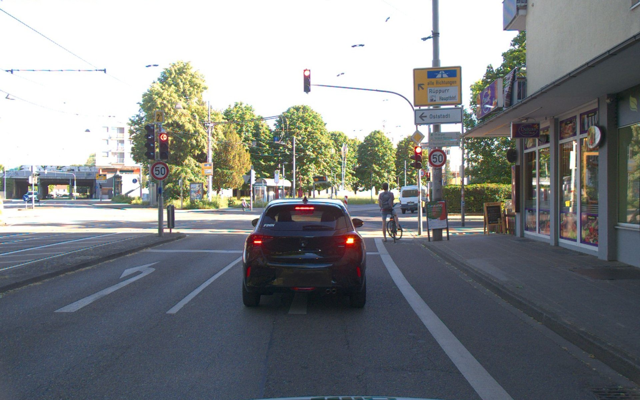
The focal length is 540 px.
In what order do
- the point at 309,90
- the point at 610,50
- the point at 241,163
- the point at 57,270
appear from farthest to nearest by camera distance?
1. the point at 241,163
2. the point at 309,90
3. the point at 57,270
4. the point at 610,50

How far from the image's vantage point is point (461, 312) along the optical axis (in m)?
7.10

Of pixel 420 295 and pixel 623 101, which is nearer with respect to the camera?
pixel 420 295

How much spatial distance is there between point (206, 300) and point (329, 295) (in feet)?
5.87

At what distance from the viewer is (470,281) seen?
9.58m

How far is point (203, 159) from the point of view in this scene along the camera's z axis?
63901 millimetres

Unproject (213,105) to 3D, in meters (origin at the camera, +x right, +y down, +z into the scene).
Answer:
(-13.43, -10.40, 64.59)

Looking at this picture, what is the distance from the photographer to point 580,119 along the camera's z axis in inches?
487

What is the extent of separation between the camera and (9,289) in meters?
8.16

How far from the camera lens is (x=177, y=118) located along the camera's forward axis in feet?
189

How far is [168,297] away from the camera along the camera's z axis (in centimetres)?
785

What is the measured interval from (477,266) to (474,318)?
3851mm

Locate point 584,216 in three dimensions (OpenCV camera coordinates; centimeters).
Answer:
(593, 43, 1230)

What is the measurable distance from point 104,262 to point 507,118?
10.4 metres

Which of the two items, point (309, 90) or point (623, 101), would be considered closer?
point (623, 101)

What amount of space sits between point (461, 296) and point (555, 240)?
6885 millimetres

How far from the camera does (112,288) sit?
27.8 ft

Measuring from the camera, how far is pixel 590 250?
39.0 feet

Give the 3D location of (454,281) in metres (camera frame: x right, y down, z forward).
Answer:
(2.31, 1.44, 9.61)

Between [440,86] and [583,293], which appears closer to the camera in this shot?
[583,293]

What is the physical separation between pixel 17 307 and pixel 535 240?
42.1 ft

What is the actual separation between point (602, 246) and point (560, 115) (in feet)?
12.2

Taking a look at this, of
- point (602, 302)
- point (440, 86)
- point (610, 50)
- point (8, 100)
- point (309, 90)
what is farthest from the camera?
point (8, 100)
